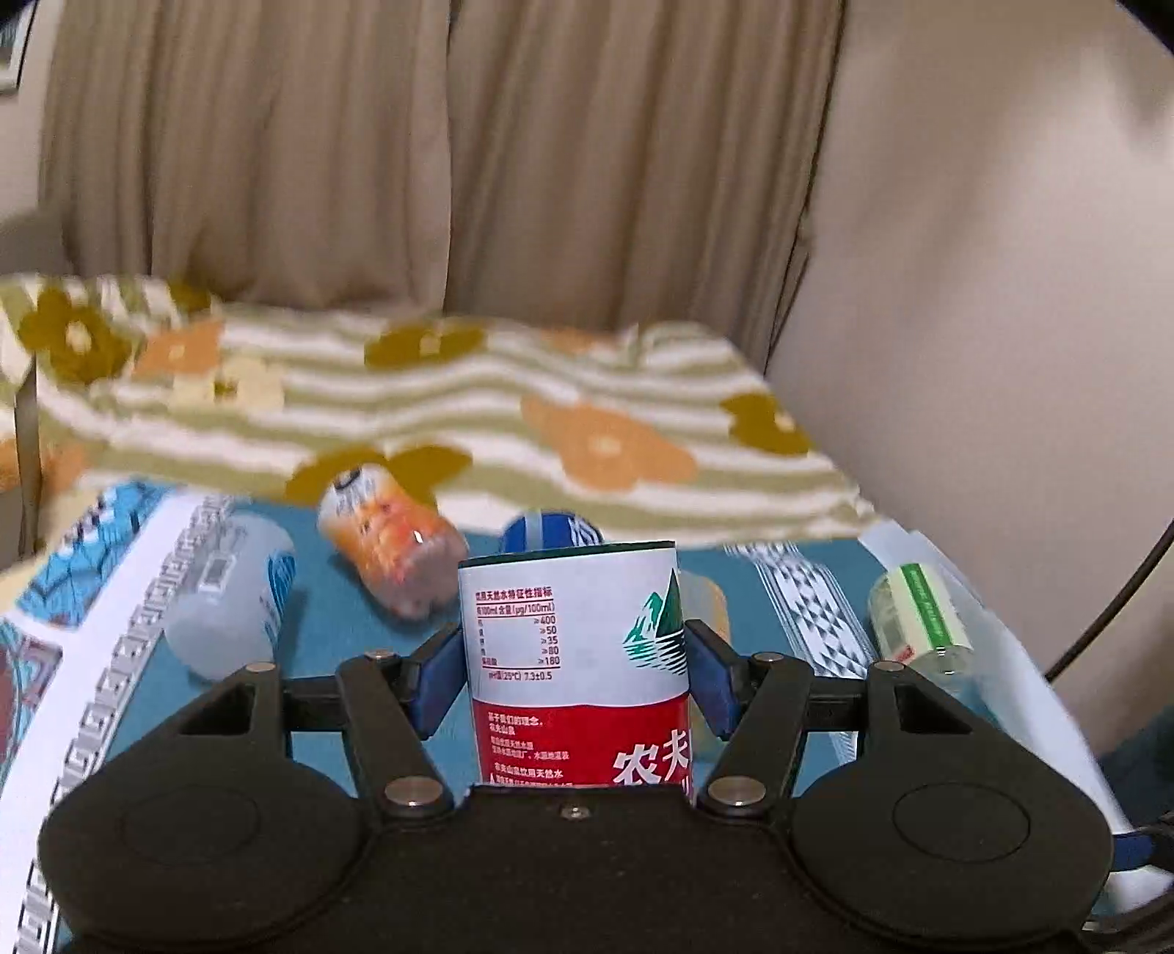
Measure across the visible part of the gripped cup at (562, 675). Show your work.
Real size: about 5.2 cm
Edges: (469, 684), (687, 664)
Size in the image = sqrt((687 - 469)^2 + (684 - 664)^2) = 219 px
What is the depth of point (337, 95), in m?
0.935
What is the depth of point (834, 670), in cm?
33.3
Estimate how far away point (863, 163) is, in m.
0.877
